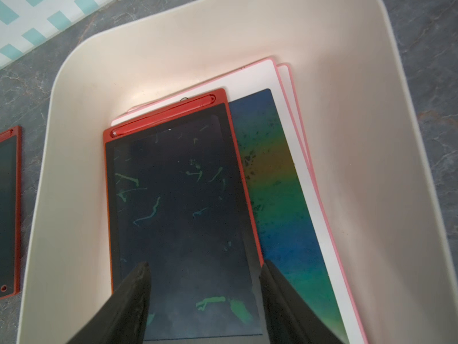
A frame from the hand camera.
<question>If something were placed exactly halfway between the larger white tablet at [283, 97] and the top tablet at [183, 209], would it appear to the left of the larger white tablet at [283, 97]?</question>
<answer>yes</answer>
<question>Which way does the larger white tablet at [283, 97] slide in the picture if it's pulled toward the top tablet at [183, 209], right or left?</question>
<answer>left</answer>
